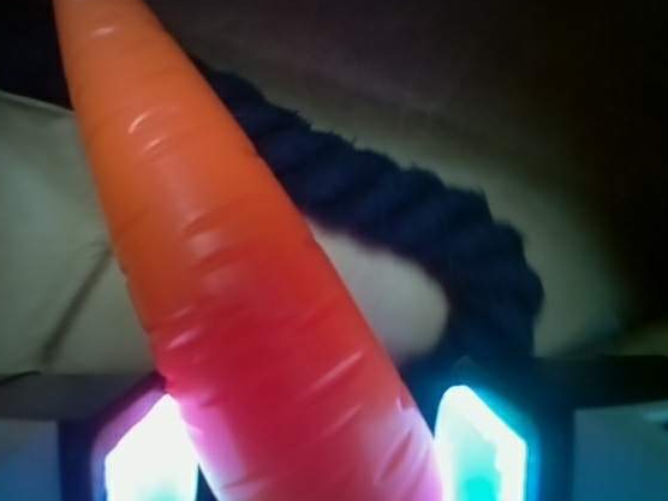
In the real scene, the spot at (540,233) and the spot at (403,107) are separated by 0.05 m, point to point.
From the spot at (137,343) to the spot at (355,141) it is 0.07 m.
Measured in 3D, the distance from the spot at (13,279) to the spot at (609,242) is 0.15 m.
